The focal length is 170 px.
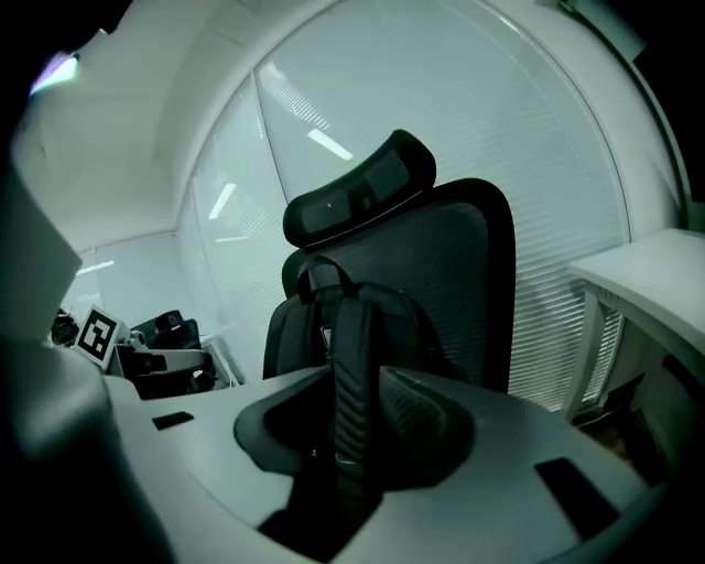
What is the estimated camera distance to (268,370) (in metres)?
0.268

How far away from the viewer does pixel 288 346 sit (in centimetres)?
25.9

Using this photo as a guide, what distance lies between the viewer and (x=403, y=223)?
29.3 cm

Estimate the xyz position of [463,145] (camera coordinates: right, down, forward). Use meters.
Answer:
(0.303, -0.381, 0.330)

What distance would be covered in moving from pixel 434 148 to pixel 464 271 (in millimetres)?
380

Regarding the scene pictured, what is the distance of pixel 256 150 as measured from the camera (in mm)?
646

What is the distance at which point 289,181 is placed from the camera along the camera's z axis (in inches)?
23.94

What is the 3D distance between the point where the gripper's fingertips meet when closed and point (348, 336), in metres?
0.088

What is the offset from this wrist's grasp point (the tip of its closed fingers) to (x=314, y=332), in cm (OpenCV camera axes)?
(-5.7, 2.6, 15.6)

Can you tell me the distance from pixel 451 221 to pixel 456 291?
0.121 metres

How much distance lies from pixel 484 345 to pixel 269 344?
1.295 feet

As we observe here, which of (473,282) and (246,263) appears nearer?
(473,282)

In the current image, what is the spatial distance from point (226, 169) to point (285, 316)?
118.1 cm

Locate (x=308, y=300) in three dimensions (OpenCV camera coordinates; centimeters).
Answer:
(-8.2, 3.1, 29.9)

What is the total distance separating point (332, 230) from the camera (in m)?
0.370

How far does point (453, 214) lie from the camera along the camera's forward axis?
24.9 cm

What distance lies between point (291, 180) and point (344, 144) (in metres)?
0.264

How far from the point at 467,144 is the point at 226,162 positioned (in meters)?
1.301

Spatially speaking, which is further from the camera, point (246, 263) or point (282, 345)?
point (246, 263)

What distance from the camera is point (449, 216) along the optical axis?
9.95 inches

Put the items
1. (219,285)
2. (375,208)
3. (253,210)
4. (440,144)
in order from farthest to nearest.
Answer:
(219,285) > (253,210) > (440,144) > (375,208)

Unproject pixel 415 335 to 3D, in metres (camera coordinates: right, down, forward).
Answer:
(0.087, 0.073, 0.220)

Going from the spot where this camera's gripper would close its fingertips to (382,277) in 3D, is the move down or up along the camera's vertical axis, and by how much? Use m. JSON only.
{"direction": "up", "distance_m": 0.066}

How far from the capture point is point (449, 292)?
0.269 meters

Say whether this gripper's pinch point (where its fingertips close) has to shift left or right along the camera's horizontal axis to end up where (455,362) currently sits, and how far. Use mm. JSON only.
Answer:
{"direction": "right", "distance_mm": 192}

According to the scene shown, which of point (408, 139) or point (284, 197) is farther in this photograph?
point (284, 197)

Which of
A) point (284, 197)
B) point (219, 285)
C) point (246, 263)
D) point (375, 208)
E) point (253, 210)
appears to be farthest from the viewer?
point (219, 285)
